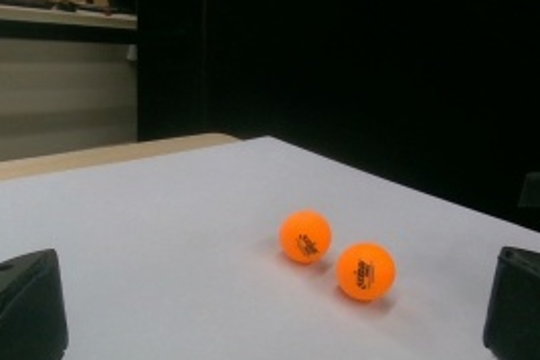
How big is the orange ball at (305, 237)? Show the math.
True size: about 3.8 cm
Edge pixels: (305, 211), (305, 261)
Size in the image = 261 - 211 = 50 px
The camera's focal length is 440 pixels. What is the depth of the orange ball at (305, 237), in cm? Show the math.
Distance = focal length * true size / size in the image = 440 * 3.8 / 50 = 33.4 cm
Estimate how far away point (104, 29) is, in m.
1.267
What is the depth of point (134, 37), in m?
1.319
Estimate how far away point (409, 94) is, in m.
0.889
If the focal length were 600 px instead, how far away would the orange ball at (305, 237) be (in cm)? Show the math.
Distance = focal length * true size / size in the image = 600 * 3.8 / 50 = 45.6 cm
